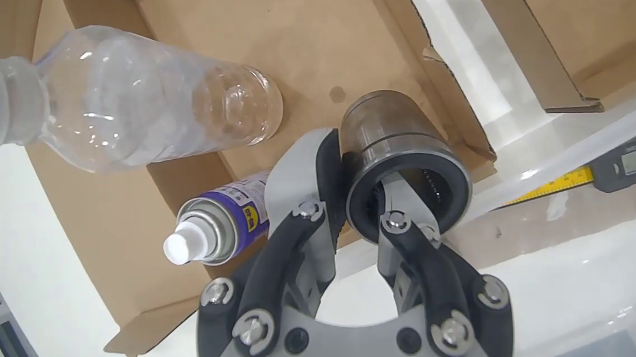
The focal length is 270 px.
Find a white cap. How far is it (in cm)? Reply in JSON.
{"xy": [192, 241], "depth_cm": 14.1}
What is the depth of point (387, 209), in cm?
10.2
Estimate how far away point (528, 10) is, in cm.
13.2
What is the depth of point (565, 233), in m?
0.201
